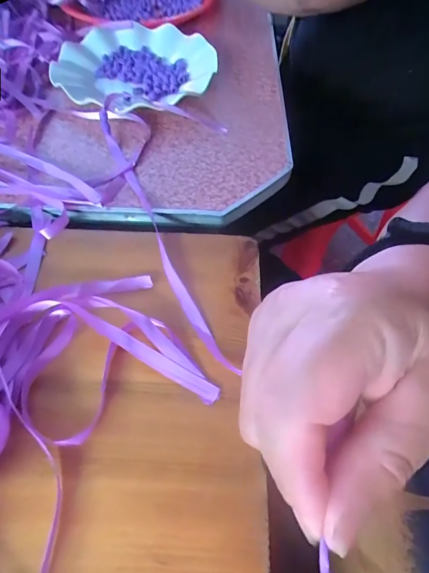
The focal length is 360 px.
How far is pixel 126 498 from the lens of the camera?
0.200 metres

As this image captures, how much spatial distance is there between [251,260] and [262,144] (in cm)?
15.1

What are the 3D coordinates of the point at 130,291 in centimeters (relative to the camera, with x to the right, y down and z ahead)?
(-6.4, 0.4, 27.3)

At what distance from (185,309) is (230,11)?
0.532 meters

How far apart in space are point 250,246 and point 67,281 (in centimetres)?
15.1

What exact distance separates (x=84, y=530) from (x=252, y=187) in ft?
0.942

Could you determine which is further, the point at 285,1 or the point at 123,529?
the point at 285,1

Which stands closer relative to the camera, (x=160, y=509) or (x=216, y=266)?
(x=160, y=509)

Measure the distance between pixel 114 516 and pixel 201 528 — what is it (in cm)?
4.8

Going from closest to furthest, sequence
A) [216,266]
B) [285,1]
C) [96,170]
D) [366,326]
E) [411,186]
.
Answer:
[366,326], [216,266], [96,170], [285,1], [411,186]

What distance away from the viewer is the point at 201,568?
18.6 cm

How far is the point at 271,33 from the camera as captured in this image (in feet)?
1.710

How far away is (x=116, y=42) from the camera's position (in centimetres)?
46.2

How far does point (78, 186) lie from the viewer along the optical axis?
0.328 meters

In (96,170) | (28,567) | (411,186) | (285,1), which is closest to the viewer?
(28,567)

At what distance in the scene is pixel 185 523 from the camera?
196 mm

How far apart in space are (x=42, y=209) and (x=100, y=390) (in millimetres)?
180

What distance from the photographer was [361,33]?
24.34 inches

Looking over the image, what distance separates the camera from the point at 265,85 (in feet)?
1.432

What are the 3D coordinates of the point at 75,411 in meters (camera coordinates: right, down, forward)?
(-0.087, 0.078, 0.225)

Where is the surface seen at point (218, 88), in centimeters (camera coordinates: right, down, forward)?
(0.4, -22.9, 41.7)

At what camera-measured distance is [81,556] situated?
0.187 meters

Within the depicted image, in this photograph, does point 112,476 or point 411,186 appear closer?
point 112,476
